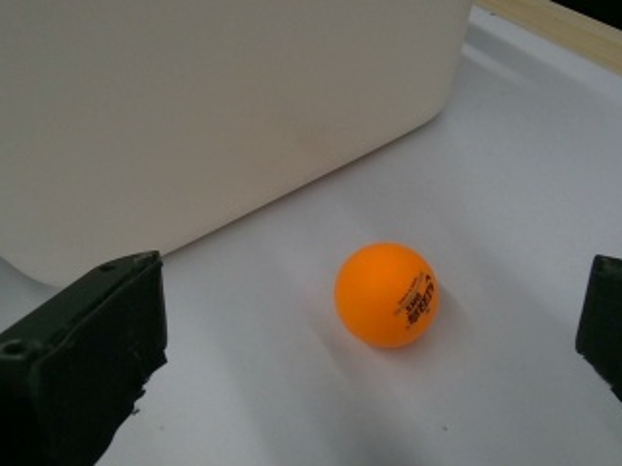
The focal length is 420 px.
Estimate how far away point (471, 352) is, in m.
0.170
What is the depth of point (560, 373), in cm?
16.2
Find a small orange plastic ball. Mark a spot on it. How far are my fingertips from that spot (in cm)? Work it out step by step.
Where the fingertips would meet: pixel (361, 257), depth ≈ 11.2 cm
Small orange plastic ball: pixel (387, 294), depth ≈ 14.8 cm
Ahead = object depth − fingertip depth = 14.8 − 11.2 = 3.6 cm
Right of the fingertips ≈ 1.2 cm
Down from the fingertips ≈ 1.5 cm
Straight-line distance = √(ahead² + right² + down²) = √(3.6² + 1.2² + 1.5²) = 4.1 cm
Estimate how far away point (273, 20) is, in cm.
14.4
